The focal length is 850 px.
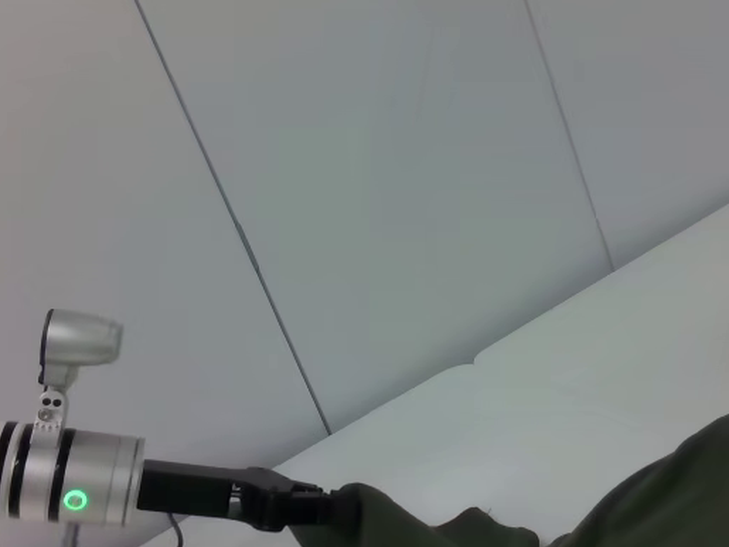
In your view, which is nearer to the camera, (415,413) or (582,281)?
(415,413)

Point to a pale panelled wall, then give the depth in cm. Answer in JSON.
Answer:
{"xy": [384, 159], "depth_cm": 86.0}

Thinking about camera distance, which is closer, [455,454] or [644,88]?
[455,454]

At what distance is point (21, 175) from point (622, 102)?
630 mm

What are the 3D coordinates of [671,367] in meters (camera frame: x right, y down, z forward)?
(0.248, 0.076, 0.691)

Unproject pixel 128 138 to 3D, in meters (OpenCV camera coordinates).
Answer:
(-0.208, -0.119, 0.763)

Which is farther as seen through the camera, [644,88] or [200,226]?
[644,88]

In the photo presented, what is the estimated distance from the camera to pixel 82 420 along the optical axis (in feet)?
2.54

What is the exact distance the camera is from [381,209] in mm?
865

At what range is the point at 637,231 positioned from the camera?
0.99m

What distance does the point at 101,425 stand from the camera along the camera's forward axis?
78.0cm

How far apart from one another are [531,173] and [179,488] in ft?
1.79

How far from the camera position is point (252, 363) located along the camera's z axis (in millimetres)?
830

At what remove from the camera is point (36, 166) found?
737 millimetres

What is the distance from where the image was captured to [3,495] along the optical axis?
1.567 ft

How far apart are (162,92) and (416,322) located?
33.9 centimetres

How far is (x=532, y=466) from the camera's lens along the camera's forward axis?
630 millimetres

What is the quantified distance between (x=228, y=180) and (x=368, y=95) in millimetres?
163
